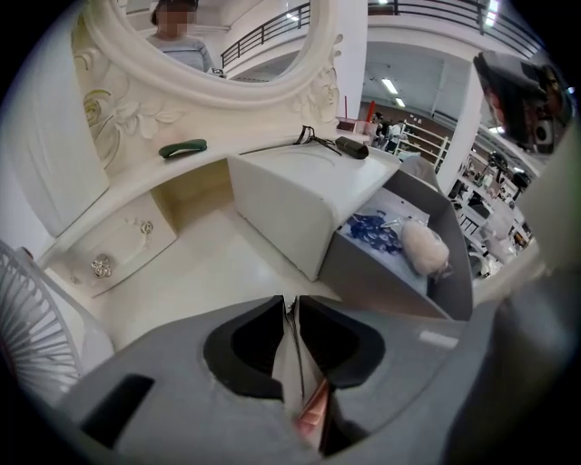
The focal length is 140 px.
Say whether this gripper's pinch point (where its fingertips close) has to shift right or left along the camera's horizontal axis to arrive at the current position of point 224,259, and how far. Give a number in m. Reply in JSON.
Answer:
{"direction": "left", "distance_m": 0.078}

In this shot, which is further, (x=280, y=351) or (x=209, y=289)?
(x=209, y=289)

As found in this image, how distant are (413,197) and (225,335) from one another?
1.026 feet

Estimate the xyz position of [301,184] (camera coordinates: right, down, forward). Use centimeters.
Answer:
(0.7, -2.7, 8.2)

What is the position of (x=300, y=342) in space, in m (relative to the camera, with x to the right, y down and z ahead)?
(0.009, 0.088, 0.087)

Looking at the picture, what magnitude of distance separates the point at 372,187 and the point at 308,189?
8.1 centimetres

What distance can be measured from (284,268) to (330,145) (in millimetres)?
232

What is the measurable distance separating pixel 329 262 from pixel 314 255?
13mm

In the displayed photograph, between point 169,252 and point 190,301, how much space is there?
7.7cm

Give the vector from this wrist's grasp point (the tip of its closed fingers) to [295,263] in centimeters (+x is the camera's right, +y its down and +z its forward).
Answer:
(-0.2, -1.9, 2.1)

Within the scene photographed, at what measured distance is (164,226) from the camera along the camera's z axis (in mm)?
131

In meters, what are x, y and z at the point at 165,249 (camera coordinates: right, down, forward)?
(-0.159, 0.027, 0.139)

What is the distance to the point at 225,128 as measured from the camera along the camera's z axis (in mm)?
207

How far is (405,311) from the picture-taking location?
0.064 meters

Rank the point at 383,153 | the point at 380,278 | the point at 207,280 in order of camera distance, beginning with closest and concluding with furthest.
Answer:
the point at 380,278 → the point at 207,280 → the point at 383,153

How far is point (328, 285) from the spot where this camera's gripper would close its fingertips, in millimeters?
28

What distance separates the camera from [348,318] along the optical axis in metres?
0.064

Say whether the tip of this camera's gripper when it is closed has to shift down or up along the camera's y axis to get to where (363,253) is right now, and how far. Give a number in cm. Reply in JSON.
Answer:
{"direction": "up", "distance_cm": 3.9}

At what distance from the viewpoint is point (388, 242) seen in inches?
5.59

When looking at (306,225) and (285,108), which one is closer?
(306,225)

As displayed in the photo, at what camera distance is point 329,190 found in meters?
0.103

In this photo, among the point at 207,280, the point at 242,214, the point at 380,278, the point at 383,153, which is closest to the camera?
the point at 380,278

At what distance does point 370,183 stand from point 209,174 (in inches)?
10.03

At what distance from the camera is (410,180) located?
0.193 m

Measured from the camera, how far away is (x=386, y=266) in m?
0.066

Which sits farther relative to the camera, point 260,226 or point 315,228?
point 260,226

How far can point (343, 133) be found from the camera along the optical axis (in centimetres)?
36.7
